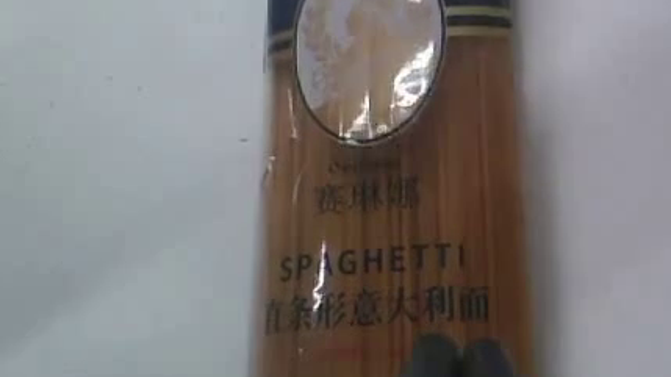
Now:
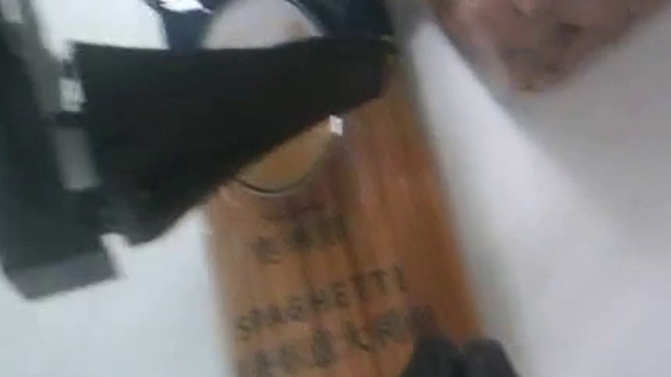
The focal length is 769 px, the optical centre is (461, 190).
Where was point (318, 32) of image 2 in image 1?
out of view
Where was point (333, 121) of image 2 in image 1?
[427, 83]
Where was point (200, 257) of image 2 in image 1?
[257, 189]
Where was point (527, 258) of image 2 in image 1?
[593, 267]
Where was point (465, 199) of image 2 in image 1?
[540, 192]
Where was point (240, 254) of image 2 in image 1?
[302, 193]
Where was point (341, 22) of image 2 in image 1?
out of view
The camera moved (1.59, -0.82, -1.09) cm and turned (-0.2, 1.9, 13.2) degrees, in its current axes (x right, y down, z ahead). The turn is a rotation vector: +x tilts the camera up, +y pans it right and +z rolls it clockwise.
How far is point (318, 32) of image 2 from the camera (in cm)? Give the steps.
In image 1: out of view, so can't triangulate
Depth by eye: about 26.5 cm
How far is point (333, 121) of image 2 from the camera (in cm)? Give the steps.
In image 1: (427, 83)
Lens distortion: small
Without the rotation = (427, 83) rotated by (0.2, -1.9, -13.2) degrees = (378, 94)
Shift in x = 378 - 333 = 45 px
Pixels from centre = 378 - 461 = -83 px
Depth = (focal length * move right - pixels from centre * move ahead) / shift = (769 * 1.59 - (-83) * (-1.09)) / 45 = (1222.71 - 90.47) / 45 = 1132.24 / 45 = 25.2 cm
